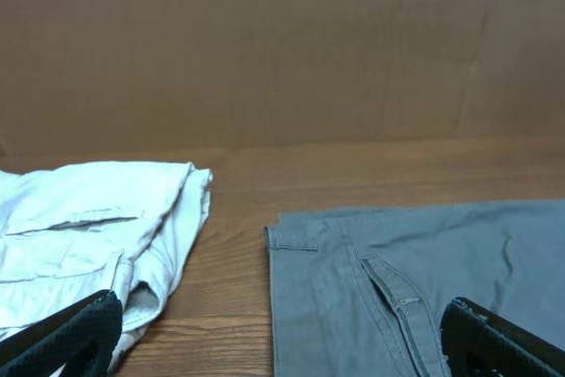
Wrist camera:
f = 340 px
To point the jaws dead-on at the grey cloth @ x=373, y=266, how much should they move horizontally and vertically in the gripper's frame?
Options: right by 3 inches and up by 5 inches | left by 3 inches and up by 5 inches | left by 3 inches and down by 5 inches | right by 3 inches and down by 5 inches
right by 3 inches and down by 5 inches
